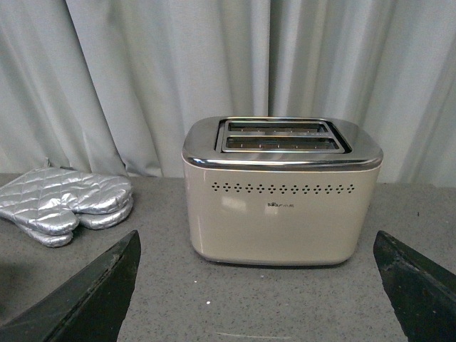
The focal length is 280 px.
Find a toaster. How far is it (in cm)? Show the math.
Location: (279, 188)
Opposite edges: (186, 190), (372, 190)
Apparent size = 372 - 186 = 186 px
Actual size ~ 23.2 cm
Depth = focal length * actual size / apparent size = 280 * 23.2 / 186 = 34.9 cm
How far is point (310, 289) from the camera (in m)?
0.382
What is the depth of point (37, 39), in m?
0.493
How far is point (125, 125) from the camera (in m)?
0.558
